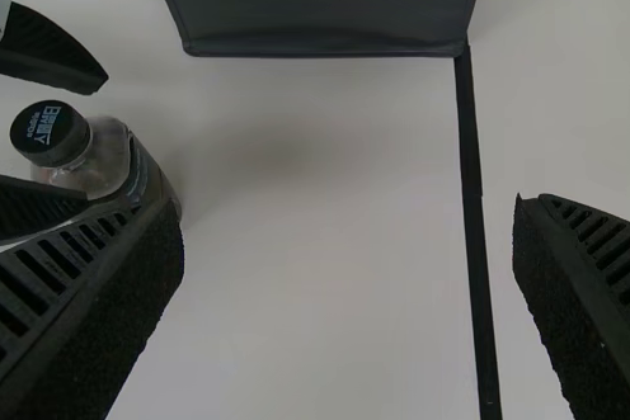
**Question:** If the black cap located at (x=50, y=133) were pushed sideways toward the image's middle, would it go right or left?
**Answer:** right

**Question:** Does dragging the bottle located at (x=93, y=156) rightward take it away from the middle of the image?
**Answer:** no

